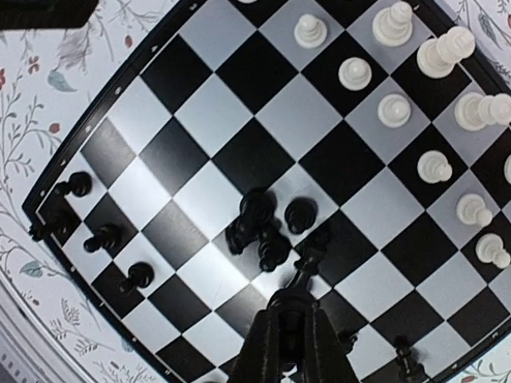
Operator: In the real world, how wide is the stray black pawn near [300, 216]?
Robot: Around 1.6 centimeters, I'd say.
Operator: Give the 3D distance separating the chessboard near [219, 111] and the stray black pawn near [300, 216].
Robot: It comes to 6.7 centimeters.
